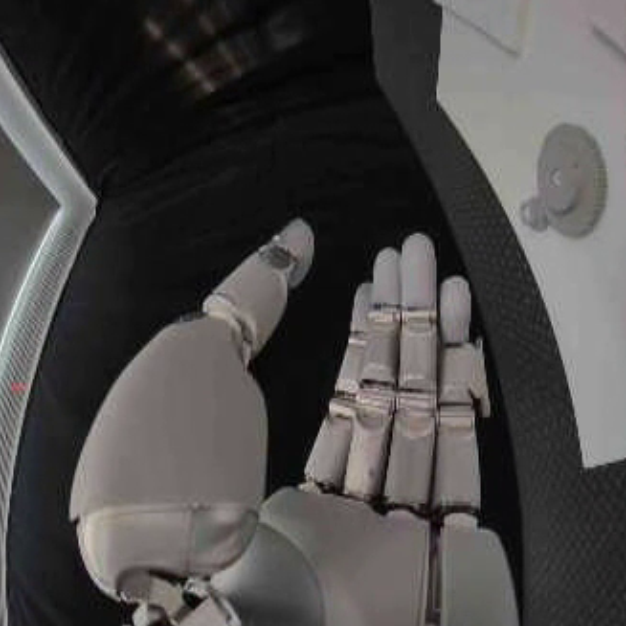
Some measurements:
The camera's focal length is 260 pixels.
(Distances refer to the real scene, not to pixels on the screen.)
I'm wondering how far pixel x=219, y=205 is from pixel x=242, y=232. Straight line: 21.1 cm.
Can you estimate how far pixel x=309, y=108 is from pixel x=152, y=316? Straight line: 110.9 cm.
how far pixel x=215, y=69 from pixel x=169, y=268 I'd say 90.4 cm.
Taking 150 cm as the threshold, is pixel x=219, y=205 beyond it from the camera? nope
How much extra distance from the camera does pixel x=309, y=108 have compared with pixel x=169, y=249? That's about 19.7 cm.
Tell me the distance between the camera and pixel x=152, y=316. Somewhere near 89.3 cm.
Distance of pixel x=215, y=69 from camera < 190 cm? yep
